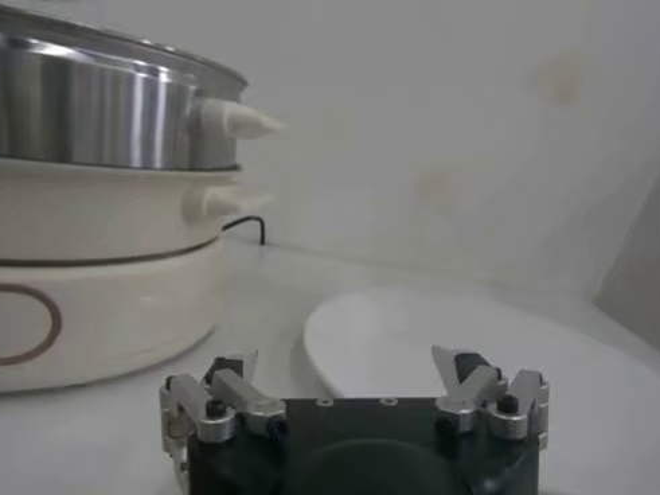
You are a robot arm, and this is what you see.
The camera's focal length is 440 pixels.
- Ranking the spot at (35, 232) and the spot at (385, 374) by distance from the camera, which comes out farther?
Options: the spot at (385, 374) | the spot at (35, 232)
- the spot at (385, 374)
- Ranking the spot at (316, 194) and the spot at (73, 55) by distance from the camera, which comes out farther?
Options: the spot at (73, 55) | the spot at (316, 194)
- the spot at (316, 194)
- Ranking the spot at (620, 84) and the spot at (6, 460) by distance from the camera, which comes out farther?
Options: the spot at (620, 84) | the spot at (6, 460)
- the spot at (620, 84)
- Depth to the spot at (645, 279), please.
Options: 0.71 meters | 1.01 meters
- 0.71 meters
